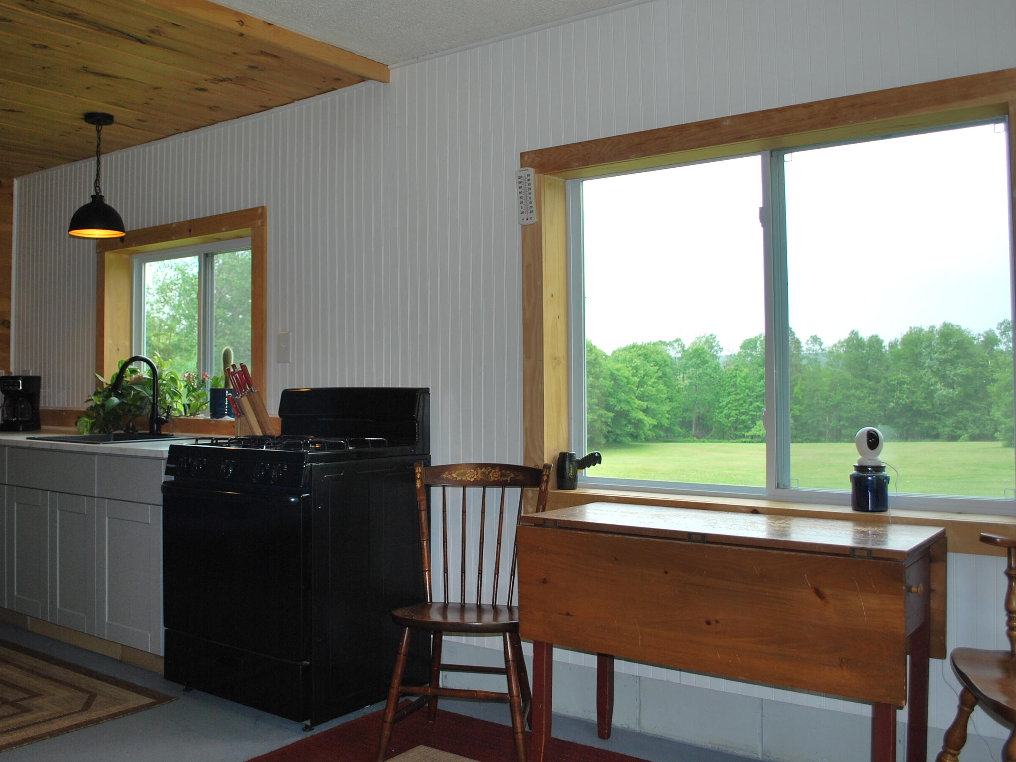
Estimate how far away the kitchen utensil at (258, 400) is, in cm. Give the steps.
Edge pixels: (241, 363), (269, 434)
Real span: about 32.9 cm
Span in the image = sqrt((269 - 241)^2 + (434 - 363)^2) = 76 px
Focal length: about 910 px
Distance = focal length * real span / span in the image = 910 * 32.9 / 76 = 393.9 cm
